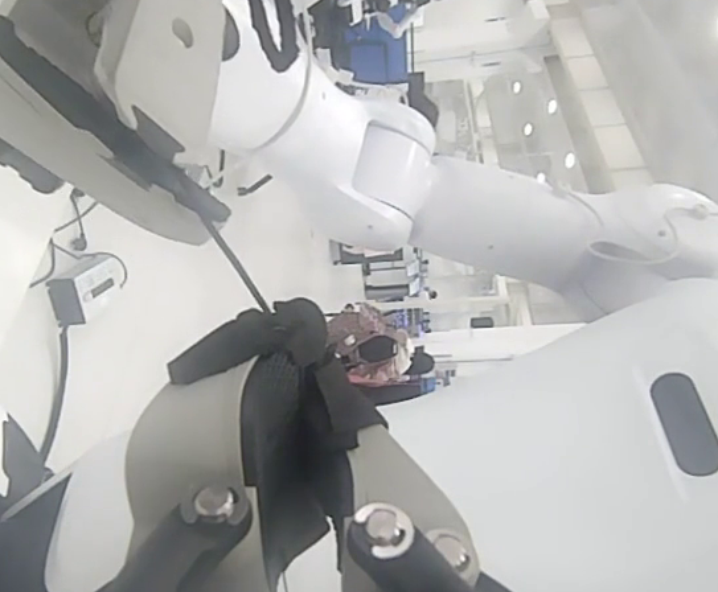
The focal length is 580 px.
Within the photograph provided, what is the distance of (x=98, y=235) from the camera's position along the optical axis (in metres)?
1.860

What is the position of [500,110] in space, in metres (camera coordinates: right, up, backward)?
(1.298, 1.674, -6.045)

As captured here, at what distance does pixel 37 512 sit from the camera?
0.640 m

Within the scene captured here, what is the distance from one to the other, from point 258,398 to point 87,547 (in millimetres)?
395

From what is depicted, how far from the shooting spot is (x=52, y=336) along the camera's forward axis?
1.573m

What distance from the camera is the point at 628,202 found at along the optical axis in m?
0.562

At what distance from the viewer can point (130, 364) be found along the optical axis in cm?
193.2

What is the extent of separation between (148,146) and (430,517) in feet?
0.284

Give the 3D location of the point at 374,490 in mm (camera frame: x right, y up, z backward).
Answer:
(2, -34, -97)

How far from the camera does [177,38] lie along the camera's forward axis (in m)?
0.123

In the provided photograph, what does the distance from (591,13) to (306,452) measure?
22.879 feet

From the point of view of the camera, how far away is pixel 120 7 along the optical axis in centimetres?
11.8

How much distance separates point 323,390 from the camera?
0.123 meters

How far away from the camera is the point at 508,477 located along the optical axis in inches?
14.83

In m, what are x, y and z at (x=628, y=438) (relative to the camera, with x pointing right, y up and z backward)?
(0.163, -0.091, -0.366)

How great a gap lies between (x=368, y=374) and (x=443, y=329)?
1.264 meters

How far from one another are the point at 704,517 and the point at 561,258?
0.270 meters

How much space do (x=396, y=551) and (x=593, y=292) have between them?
0.513 metres
